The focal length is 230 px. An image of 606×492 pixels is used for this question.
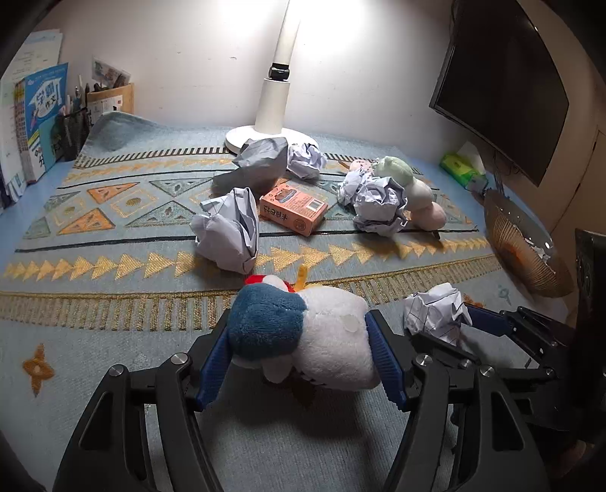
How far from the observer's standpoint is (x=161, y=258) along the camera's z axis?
6.54 inches

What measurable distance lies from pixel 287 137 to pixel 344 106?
0.567ft

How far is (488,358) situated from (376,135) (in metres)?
0.52

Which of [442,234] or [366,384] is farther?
[442,234]

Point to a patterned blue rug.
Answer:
(95, 246)

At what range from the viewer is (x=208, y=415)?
0.10 m

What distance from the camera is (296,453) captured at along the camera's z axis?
0.09 meters

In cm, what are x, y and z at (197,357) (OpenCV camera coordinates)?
(-3.8, 3.9, 7.3)

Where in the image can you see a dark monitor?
(500, 87)

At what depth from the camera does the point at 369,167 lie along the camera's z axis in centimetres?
31.3

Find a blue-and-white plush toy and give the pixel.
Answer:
[303,337]

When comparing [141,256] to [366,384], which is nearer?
[366,384]

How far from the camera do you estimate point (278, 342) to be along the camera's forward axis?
93 mm

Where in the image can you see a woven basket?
(527, 250)

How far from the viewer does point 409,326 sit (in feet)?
0.53

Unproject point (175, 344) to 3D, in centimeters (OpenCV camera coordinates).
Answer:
(-7.8, 5.8, 12.3)

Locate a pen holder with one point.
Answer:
(75, 131)

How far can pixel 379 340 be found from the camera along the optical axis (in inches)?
3.57

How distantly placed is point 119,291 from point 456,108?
63.6 cm

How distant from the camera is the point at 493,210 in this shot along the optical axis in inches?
10.78

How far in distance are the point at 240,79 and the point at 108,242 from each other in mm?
368

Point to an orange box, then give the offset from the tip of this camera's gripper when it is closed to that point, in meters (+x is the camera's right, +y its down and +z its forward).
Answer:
(294,206), offset (-0.006, -0.078, 0.085)

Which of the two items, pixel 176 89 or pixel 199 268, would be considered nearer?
pixel 199 268
